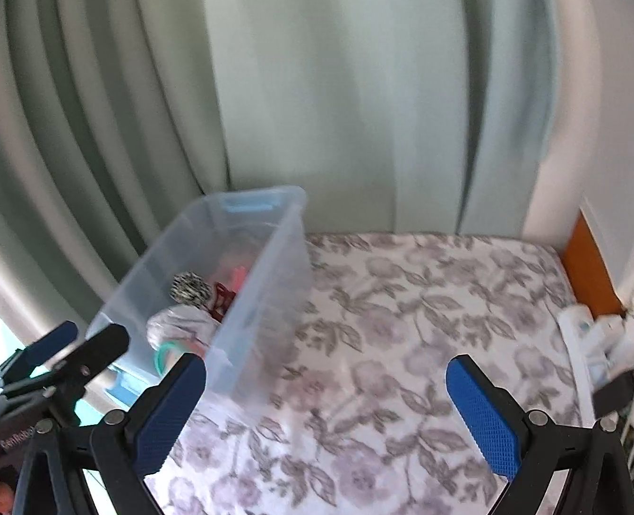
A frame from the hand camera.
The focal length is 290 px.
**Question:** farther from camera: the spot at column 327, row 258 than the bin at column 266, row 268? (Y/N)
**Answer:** Y.

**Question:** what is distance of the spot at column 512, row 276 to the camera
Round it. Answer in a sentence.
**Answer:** I'd estimate 15 in.

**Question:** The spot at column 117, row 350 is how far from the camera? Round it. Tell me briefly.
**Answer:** Looks like 5 in.

